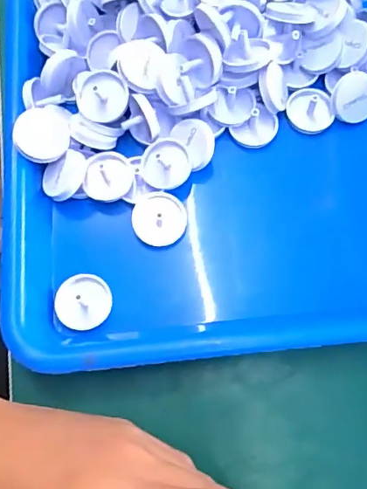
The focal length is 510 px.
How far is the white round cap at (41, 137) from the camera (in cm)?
29.7
